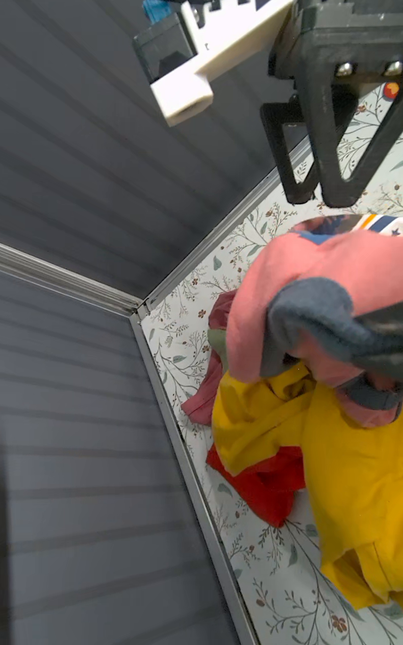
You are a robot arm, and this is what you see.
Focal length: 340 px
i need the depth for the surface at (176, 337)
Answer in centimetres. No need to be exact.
About 67 cm.

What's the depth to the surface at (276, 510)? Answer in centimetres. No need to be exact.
About 43 cm.

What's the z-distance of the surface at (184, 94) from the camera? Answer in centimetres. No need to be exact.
About 22 cm.

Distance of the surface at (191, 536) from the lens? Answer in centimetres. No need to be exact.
About 51 cm.

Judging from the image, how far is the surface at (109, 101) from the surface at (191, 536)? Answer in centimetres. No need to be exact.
About 67 cm.

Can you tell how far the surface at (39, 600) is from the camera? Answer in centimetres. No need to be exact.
About 32 cm.

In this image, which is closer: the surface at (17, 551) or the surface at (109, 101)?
The surface at (17, 551).

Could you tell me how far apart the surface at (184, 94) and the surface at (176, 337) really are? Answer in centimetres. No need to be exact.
About 48 cm.

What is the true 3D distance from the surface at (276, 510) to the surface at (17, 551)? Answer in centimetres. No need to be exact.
About 29 cm.

